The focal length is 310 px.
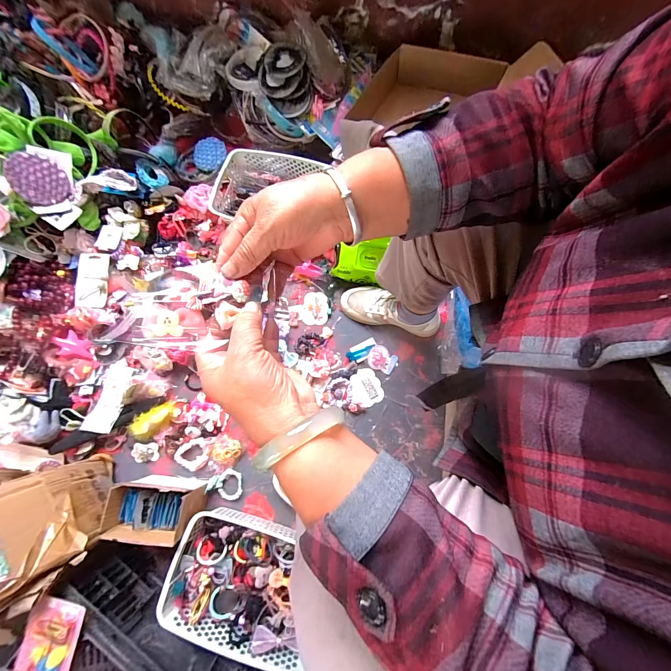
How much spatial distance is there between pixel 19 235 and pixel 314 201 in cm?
85.8

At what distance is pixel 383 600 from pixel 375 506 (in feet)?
0.149

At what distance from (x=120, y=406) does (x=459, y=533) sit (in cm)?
74.4

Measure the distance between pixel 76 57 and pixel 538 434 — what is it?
124.5 cm

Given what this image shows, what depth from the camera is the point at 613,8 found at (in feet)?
2.508

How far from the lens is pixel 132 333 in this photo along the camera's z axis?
2.444ft

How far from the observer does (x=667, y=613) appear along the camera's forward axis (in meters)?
0.135

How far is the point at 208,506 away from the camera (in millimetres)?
660

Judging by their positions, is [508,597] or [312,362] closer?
[508,597]

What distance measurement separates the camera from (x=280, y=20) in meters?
0.930

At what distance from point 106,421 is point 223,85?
945mm

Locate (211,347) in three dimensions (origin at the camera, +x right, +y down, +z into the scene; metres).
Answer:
(-0.100, 0.009, 0.249)

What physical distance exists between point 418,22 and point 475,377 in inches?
41.49

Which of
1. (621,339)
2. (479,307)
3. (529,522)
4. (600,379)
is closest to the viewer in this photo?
(621,339)

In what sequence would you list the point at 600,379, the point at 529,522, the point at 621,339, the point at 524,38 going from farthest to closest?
the point at 524,38 → the point at 529,522 → the point at 600,379 → the point at 621,339

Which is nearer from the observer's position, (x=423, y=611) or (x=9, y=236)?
(x=423, y=611)

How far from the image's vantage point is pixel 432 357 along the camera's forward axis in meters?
0.766

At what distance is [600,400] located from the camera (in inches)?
7.18

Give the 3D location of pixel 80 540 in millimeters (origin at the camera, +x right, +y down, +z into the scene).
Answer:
(-407, 328, 495)

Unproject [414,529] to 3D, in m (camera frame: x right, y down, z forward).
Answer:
(0.049, 0.120, 0.192)

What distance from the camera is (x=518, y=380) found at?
234 mm

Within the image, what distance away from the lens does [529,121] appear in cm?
24.6

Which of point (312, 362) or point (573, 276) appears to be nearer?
point (573, 276)
